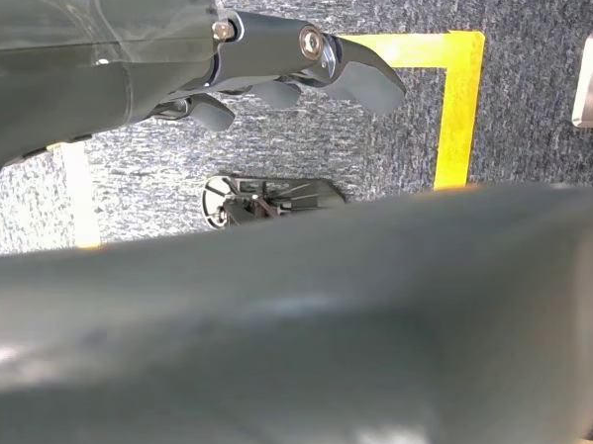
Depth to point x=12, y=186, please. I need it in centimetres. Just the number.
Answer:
79.4
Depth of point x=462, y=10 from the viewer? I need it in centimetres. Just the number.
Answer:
60.6
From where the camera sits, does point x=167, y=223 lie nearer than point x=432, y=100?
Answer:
No
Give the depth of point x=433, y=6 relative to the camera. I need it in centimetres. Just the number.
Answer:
60.9
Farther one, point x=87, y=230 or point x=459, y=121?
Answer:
point x=87, y=230
